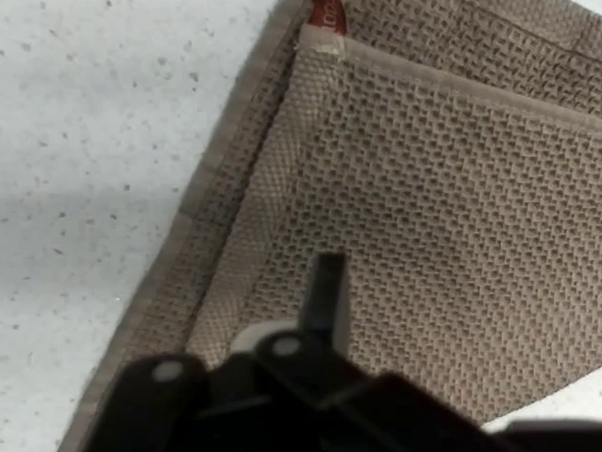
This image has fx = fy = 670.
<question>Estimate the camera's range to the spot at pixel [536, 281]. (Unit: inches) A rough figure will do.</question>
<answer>12 in.</answer>
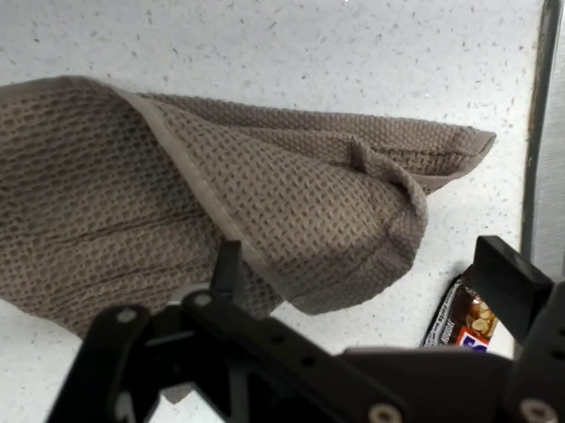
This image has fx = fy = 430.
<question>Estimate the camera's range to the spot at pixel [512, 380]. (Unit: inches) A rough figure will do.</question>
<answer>3 in.</answer>
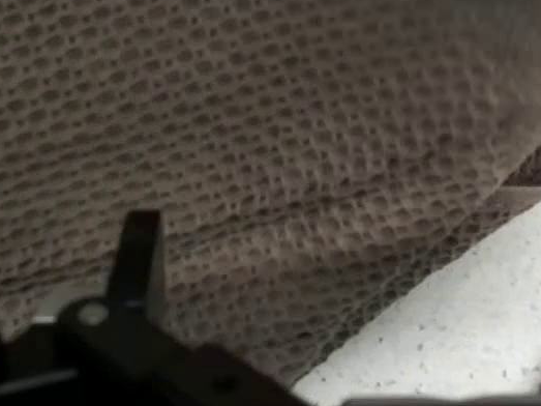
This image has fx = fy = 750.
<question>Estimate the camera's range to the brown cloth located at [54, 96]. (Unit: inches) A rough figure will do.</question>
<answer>7 in.</answer>
